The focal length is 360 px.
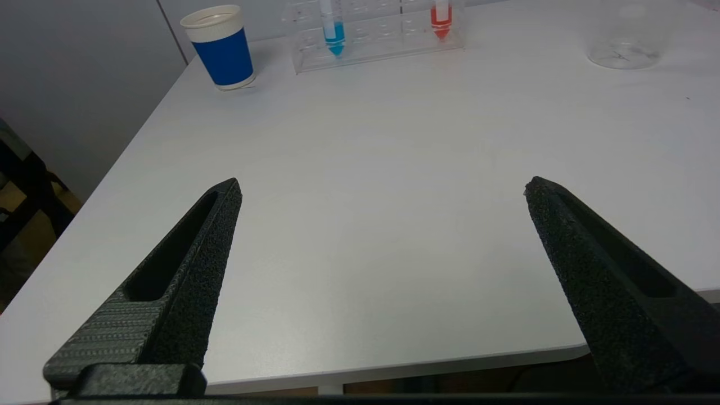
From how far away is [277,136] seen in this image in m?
0.404

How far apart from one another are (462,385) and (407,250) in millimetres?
92

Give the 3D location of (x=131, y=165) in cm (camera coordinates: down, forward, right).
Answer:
(-3.9, 40.6, -25.3)

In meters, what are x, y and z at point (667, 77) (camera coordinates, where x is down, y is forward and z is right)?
(-0.131, 0.384, 0.333)

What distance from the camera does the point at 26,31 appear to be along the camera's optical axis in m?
0.636

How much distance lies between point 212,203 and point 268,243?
18.8 cm

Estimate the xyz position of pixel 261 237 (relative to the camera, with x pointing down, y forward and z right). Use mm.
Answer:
(31, 294, -77)

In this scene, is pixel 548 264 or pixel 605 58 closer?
pixel 548 264

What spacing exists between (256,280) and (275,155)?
0.154 m

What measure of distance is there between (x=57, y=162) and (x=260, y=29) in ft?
1.989

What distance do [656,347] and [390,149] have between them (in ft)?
0.984

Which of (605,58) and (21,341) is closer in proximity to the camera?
(21,341)

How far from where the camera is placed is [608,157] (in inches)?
12.02

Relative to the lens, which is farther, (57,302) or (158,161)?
(158,161)

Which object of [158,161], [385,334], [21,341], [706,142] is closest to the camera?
[385,334]

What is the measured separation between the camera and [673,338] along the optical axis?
0.064m

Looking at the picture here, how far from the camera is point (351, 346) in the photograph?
0.218 metres

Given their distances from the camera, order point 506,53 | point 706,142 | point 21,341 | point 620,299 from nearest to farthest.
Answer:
point 620,299 → point 21,341 → point 706,142 → point 506,53

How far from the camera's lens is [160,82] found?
71.7 cm

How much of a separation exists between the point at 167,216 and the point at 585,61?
1.629 feet

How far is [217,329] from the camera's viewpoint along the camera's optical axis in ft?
0.783

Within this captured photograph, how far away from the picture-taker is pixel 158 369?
0.060 m

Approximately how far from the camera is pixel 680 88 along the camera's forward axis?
14.46 inches
